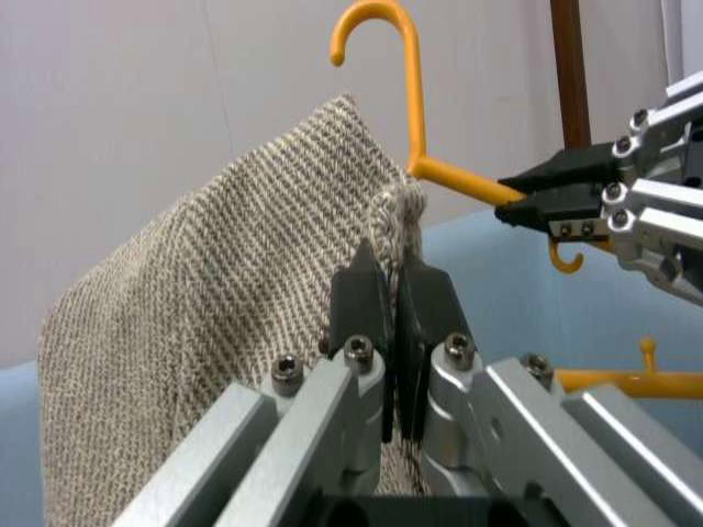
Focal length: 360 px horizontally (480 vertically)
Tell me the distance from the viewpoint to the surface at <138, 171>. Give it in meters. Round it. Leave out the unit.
0.64

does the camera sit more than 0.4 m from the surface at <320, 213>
No.

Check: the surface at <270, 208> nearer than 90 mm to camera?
No.

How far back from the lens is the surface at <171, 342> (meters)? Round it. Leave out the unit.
0.16

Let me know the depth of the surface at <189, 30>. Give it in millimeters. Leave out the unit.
649

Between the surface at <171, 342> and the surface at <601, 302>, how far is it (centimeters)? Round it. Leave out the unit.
66

